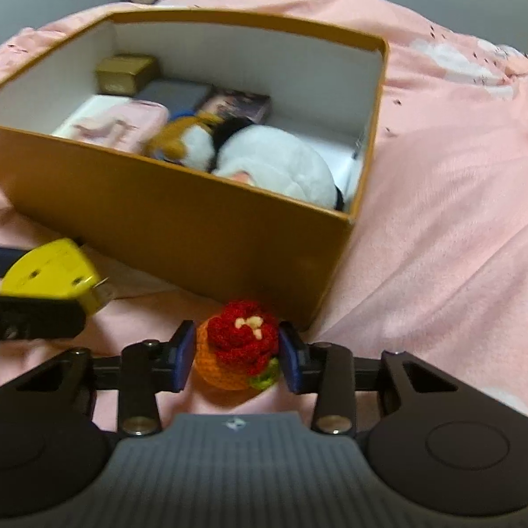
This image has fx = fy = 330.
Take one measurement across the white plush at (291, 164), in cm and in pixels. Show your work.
Actual size ~ 7.6 cm
Opposite edges: (223, 144), (332, 177)
Apparent size = sqrt((332 - 223)**2 + (177 - 144)**2) = 114 px
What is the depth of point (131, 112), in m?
0.251
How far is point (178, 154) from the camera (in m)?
0.197
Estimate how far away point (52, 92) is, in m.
0.273
